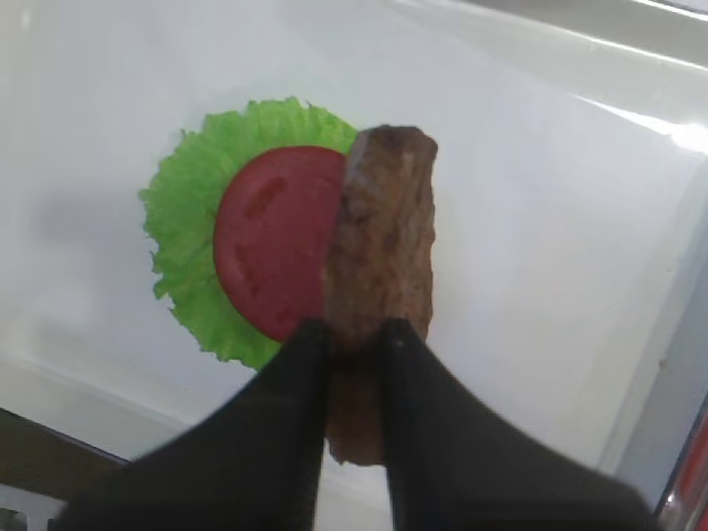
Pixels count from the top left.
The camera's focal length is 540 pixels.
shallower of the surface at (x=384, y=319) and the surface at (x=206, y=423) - the surface at (x=206, y=423)
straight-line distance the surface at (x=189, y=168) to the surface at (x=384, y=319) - 6 inches
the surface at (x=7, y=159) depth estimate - 11 inches
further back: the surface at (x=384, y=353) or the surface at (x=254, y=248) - the surface at (x=254, y=248)
